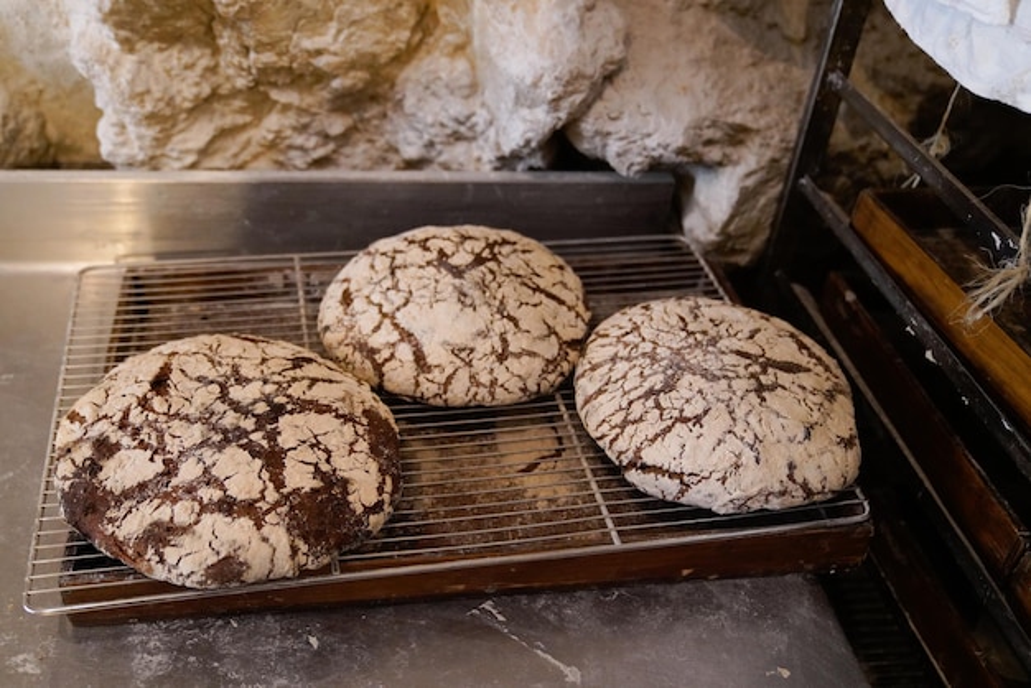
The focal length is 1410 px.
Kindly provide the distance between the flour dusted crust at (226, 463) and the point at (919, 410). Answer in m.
~0.55 m
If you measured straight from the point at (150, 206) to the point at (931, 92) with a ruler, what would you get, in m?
~0.74 m
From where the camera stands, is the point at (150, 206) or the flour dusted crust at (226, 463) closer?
the flour dusted crust at (226, 463)
